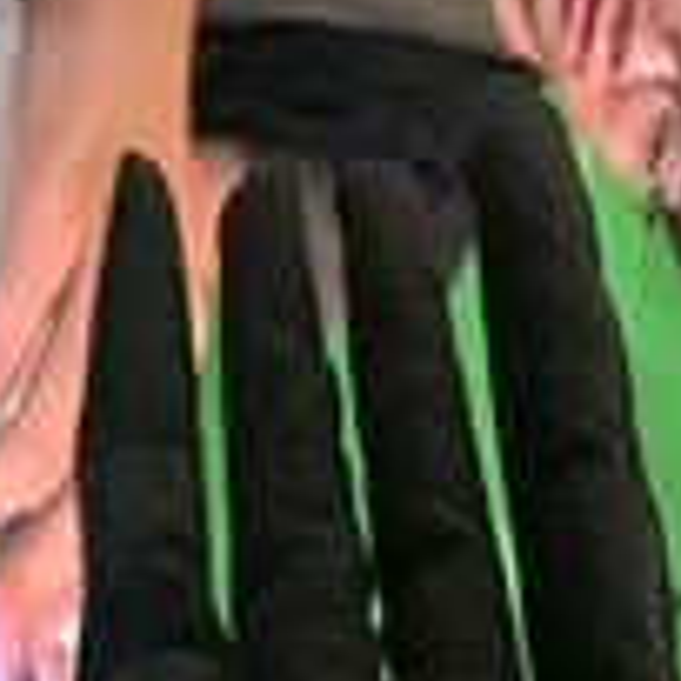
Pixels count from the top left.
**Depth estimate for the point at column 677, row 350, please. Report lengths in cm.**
138.4cm

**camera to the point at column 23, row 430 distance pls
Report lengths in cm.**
30.8cm

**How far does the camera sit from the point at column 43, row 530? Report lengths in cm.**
32.0cm

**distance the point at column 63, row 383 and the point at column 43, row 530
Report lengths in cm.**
3.9cm

